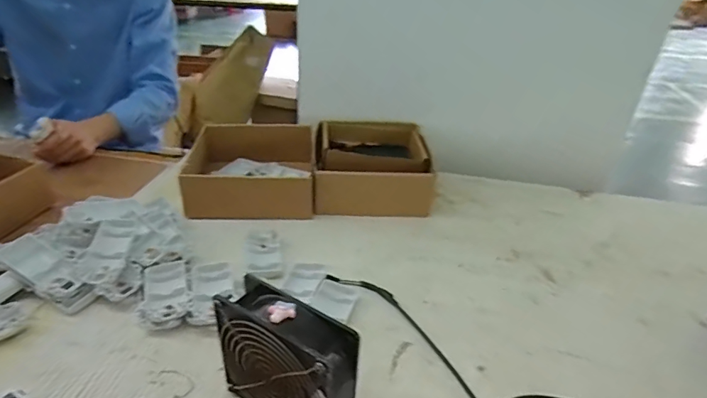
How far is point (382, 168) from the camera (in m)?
0.72
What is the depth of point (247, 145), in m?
0.71
